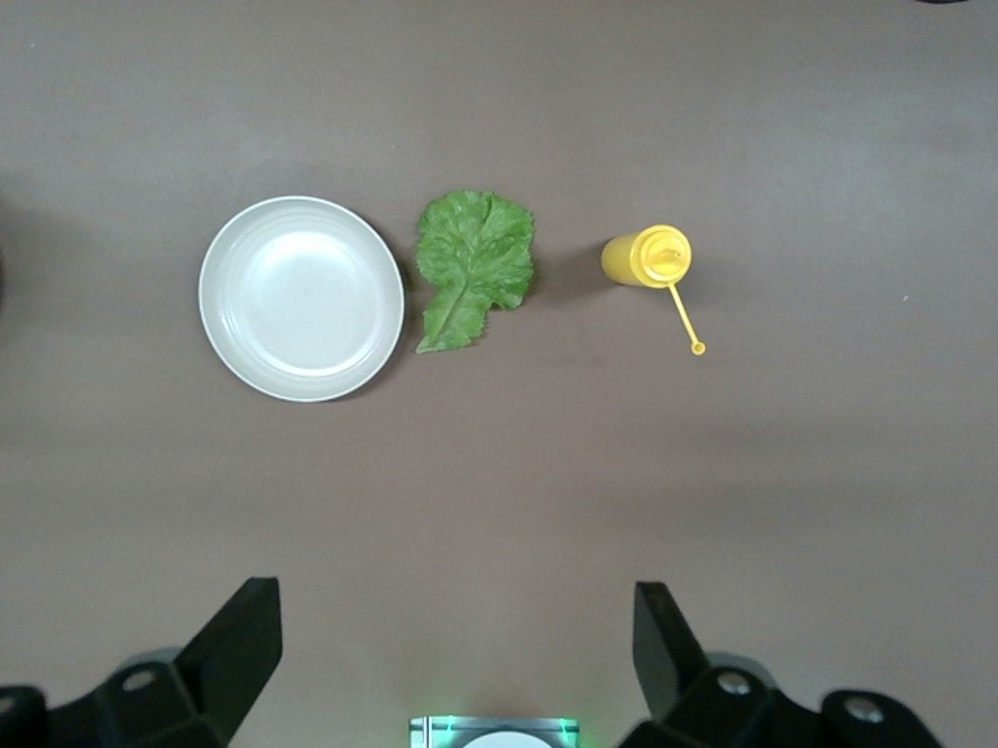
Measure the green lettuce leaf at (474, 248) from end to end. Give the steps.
Physical size ≈ 14.1 cm
Endpoints: (474, 192), (474, 338)
Apparent size = 338 − 192 = 146 px
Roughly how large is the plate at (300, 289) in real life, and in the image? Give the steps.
Physical size ≈ 19.9 cm
Endpoints: (301, 197), (301, 401)
Apparent size = 401 − 197 = 204 px
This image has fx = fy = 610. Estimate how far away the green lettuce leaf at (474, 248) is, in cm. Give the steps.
Depth = focal length × physical size / apparent size = 610 × 14.1 / 146 = 58.9 cm
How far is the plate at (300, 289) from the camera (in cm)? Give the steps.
Depth = focal length × physical size / apparent size = 610 × 19.9 / 204 = 59.5 cm
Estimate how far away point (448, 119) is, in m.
0.577
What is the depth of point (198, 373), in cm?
62.1
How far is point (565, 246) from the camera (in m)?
0.599
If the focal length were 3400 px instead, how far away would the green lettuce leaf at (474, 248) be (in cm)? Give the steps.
Depth = focal length × physical size / apparent size = 3400 × 14.1 / 146 = 328.4 cm
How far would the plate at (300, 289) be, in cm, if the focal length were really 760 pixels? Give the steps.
Depth = focal length × physical size / apparent size = 760 × 19.9 / 204 = 74.1 cm
